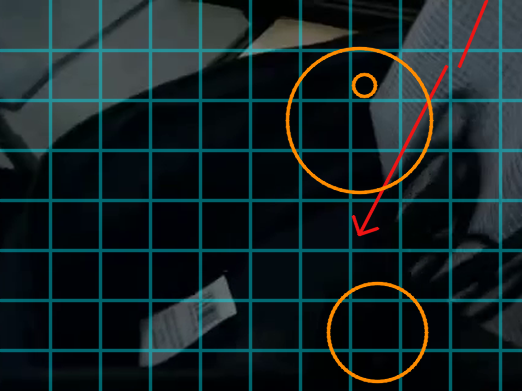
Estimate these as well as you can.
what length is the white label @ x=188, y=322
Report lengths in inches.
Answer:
Approximately 2.2 in
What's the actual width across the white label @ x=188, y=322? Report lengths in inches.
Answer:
Approximately 0.9 in
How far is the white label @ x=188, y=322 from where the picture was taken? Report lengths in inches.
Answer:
Approximately 8.2 in
